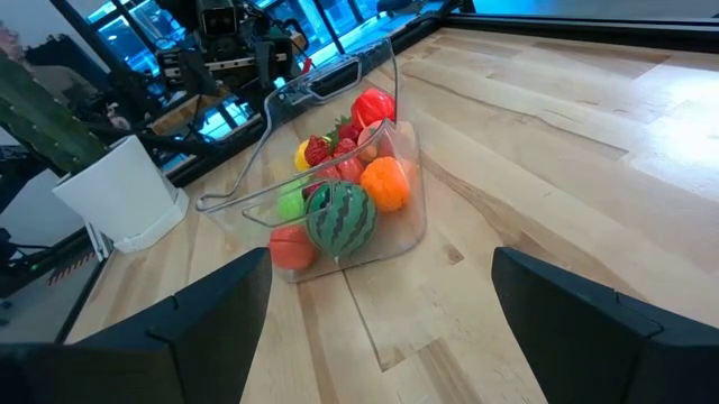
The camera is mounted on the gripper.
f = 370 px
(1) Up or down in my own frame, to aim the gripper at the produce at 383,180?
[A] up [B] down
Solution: B
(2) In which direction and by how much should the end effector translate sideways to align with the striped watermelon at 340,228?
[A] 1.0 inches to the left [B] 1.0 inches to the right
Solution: A
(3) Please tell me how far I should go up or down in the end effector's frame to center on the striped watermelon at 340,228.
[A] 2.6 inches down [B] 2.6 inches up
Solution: A
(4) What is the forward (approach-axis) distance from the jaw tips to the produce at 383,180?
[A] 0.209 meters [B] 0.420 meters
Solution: A
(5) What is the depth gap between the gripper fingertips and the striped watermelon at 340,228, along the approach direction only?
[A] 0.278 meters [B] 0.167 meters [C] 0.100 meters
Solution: B
